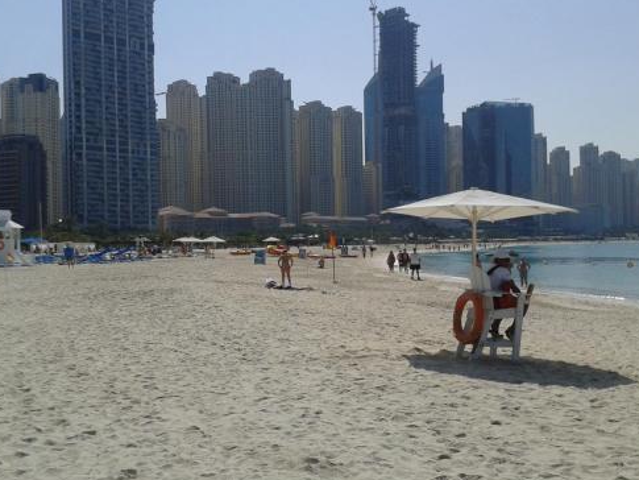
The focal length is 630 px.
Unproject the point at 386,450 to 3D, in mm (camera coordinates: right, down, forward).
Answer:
(464, 1457, 4343)

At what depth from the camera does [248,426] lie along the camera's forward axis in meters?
4.89

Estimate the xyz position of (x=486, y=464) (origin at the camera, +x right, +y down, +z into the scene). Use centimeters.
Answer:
(109, 146, 410)

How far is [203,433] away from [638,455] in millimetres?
3066

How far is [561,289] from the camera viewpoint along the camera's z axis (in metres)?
28.9

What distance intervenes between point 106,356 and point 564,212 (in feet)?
21.2

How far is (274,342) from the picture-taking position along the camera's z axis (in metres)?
8.69

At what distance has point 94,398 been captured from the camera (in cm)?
573

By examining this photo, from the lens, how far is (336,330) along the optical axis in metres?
9.97

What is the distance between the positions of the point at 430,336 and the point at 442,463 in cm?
566

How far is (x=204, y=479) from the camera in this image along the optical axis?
12.6ft

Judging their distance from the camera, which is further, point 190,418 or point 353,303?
point 353,303

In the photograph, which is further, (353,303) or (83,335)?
(353,303)

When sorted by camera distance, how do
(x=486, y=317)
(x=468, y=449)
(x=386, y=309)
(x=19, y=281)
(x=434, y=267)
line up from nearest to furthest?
1. (x=468, y=449)
2. (x=486, y=317)
3. (x=386, y=309)
4. (x=19, y=281)
5. (x=434, y=267)

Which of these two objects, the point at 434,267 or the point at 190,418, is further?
the point at 434,267

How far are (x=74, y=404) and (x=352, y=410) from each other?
98.1 inches

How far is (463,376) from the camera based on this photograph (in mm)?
6800

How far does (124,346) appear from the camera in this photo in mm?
8413

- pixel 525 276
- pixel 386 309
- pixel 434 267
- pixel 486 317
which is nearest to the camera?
pixel 486 317

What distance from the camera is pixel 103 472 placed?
391 centimetres

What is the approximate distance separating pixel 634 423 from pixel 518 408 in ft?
2.93

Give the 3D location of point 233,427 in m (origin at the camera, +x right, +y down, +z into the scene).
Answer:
(-0.67, 1.47, 4.86)

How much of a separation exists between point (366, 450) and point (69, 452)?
207 centimetres
